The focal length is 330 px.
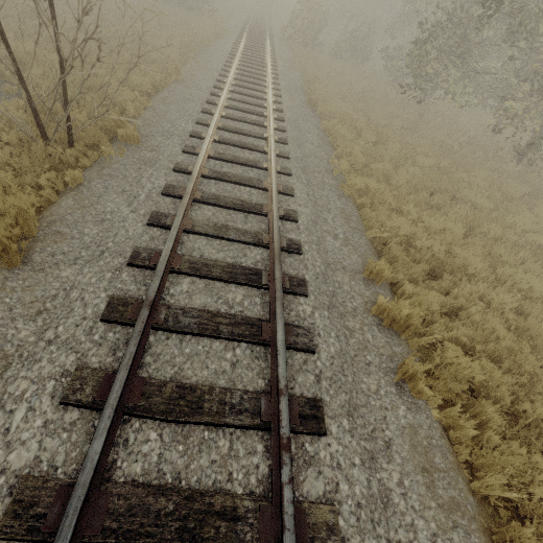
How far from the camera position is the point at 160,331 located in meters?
3.69

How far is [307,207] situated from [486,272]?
4.05 metres

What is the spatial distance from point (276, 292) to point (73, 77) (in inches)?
421

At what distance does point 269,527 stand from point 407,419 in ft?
6.86

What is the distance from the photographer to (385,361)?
4.41 metres

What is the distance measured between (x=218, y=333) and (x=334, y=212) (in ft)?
14.7

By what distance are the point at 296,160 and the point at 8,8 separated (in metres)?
15.2

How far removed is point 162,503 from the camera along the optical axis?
2.41 meters

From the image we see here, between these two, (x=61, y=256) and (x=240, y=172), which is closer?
(x=61, y=256)

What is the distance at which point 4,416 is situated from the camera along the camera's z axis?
270 centimetres

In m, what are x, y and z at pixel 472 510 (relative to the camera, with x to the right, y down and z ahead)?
(2.04, 2.44, 3.35)

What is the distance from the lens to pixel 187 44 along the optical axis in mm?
18090

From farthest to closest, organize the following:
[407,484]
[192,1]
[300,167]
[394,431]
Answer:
[192,1], [300,167], [394,431], [407,484]

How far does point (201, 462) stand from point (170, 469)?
0.26m

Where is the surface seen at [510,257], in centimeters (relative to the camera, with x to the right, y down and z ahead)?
(559, -30, 819)

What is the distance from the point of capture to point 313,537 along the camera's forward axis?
2508 millimetres

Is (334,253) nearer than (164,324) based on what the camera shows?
No

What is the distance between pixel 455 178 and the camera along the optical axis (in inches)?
460

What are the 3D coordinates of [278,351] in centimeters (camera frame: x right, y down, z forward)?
(7, 88, 361)

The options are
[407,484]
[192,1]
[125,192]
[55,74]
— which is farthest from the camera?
[192,1]

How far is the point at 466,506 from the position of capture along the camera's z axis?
3264 millimetres

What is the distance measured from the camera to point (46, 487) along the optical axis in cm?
231

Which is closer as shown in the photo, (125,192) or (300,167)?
(125,192)
